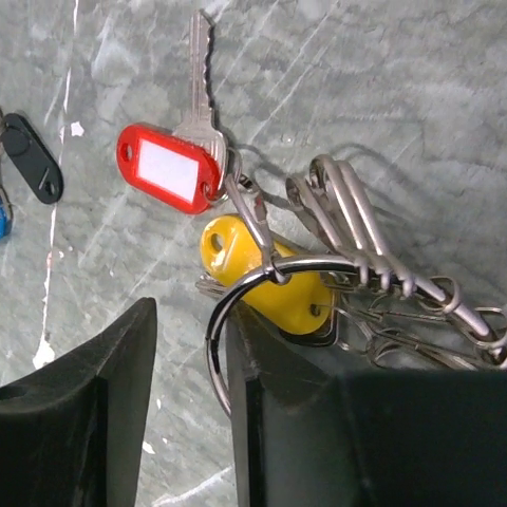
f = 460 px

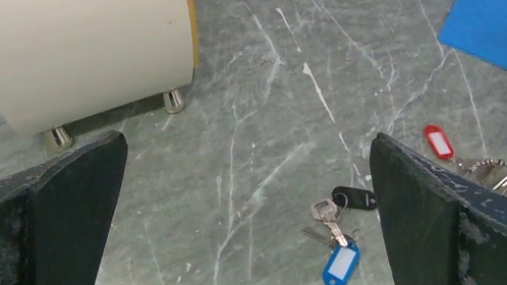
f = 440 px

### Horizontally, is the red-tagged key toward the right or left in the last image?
right

